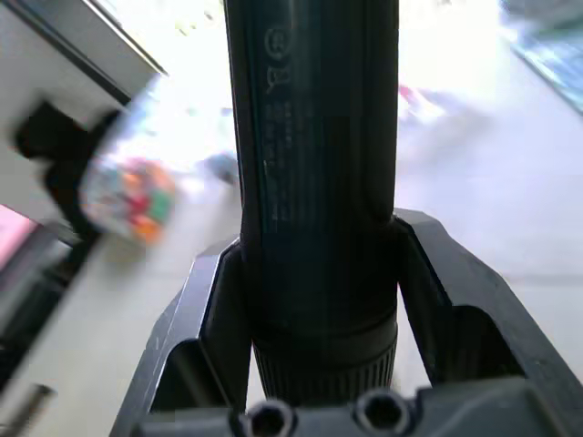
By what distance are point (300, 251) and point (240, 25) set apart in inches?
1.69

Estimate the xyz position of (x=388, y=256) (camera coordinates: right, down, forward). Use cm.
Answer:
(2.1, 0.9, 7.7)

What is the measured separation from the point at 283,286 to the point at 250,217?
16mm

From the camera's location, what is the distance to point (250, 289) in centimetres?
7.8

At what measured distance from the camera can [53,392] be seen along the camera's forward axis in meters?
0.44

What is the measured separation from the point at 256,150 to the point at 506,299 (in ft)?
0.17

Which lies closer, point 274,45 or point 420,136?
point 274,45

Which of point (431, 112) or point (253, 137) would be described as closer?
point (253, 137)

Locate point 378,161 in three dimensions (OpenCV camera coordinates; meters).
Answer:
(0.017, -0.010, 0.069)

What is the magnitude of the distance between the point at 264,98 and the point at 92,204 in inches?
22.32

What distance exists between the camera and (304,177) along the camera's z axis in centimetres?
6.6

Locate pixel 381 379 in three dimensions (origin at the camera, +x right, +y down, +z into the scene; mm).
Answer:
(22, 41, 89)

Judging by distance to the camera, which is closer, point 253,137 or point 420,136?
point 253,137

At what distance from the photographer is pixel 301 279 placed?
0.238 ft

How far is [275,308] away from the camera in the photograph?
0.250ft

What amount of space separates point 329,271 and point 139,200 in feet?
1.86

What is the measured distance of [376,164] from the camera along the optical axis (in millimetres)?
69

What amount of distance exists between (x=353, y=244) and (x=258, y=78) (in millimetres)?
36

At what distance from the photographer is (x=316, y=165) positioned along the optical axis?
65 millimetres

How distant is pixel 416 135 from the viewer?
0.34 m

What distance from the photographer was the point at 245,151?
69 millimetres
